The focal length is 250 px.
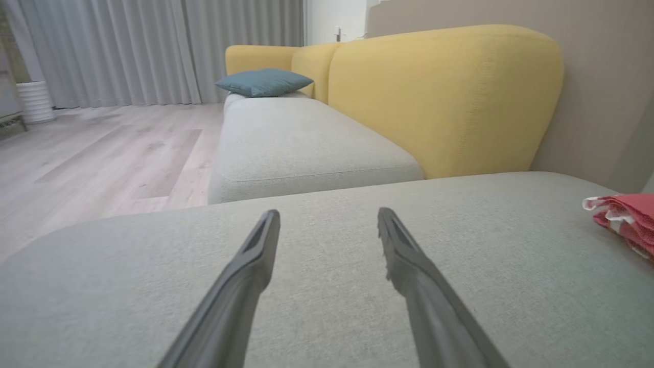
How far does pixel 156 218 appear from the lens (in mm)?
354

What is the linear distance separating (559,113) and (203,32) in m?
3.574

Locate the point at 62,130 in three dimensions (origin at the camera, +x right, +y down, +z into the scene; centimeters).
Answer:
(-224.7, -55.0, 200.8)

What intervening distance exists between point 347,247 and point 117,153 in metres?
1.915

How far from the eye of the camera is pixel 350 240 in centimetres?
29.8

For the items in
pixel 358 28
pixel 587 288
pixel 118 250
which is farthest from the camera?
pixel 358 28

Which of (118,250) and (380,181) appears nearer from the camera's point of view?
(118,250)

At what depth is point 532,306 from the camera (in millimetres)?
223

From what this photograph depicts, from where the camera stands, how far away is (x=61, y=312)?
0.690 ft

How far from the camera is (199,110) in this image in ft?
9.388

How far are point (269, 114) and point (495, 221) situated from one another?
2.915ft

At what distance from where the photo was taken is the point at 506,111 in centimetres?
58.9

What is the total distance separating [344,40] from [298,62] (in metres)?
0.431

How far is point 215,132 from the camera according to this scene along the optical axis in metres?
2.092

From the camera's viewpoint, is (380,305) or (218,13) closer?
(380,305)

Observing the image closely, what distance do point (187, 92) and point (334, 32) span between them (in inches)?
83.22

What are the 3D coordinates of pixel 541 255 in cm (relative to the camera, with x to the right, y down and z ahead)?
(25.0, 7.0, 28.3)

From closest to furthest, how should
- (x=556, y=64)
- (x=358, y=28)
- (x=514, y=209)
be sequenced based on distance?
(x=514, y=209) < (x=556, y=64) < (x=358, y=28)

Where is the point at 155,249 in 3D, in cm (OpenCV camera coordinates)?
(-20.0, 6.4, 28.6)

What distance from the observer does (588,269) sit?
26.5cm

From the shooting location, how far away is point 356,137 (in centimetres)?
78.0

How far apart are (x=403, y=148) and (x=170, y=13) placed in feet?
11.125

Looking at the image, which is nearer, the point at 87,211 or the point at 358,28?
the point at 87,211
